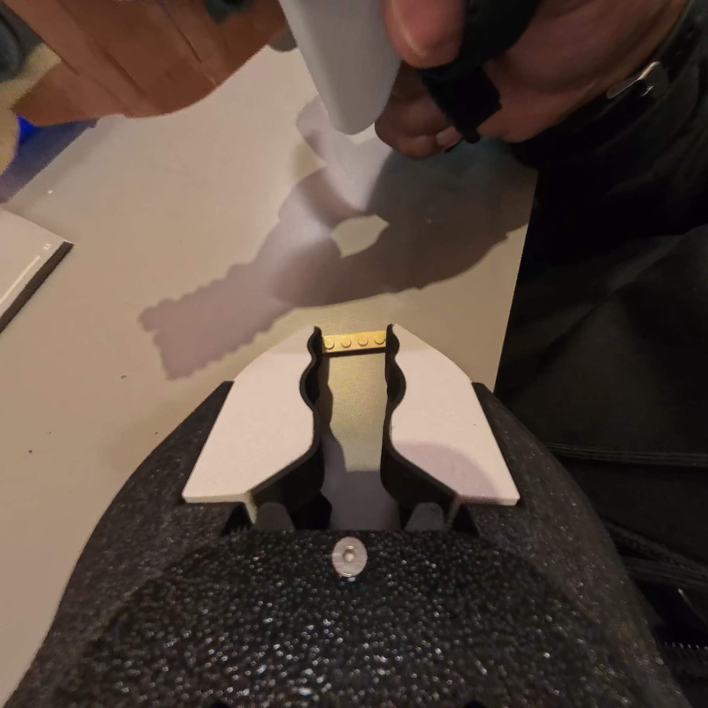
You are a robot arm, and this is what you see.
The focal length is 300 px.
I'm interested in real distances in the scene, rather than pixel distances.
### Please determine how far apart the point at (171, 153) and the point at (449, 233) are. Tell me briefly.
About 170 millimetres apart.

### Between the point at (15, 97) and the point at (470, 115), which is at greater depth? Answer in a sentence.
The point at (470, 115) is further away.

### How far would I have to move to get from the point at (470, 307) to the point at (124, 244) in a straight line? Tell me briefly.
Around 190 millimetres.

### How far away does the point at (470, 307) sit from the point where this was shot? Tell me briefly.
156 millimetres from the camera.

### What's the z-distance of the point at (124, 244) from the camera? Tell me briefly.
161 millimetres.

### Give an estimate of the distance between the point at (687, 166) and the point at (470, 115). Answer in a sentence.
They're about 161 millimetres apart.

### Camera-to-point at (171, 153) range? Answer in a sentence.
It's 176 millimetres away.

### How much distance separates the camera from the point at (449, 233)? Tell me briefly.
167 millimetres.

